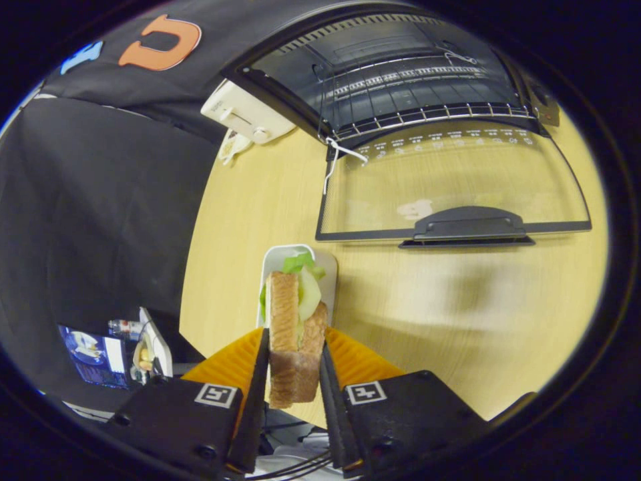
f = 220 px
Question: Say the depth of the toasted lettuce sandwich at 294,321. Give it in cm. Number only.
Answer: 10.8

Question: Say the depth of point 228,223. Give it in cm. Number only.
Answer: 37.4

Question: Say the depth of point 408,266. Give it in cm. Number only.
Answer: 17.3

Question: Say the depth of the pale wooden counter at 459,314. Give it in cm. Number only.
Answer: 13.8

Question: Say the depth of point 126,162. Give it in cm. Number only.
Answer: 51.3

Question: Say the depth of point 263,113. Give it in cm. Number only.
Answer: 26.3

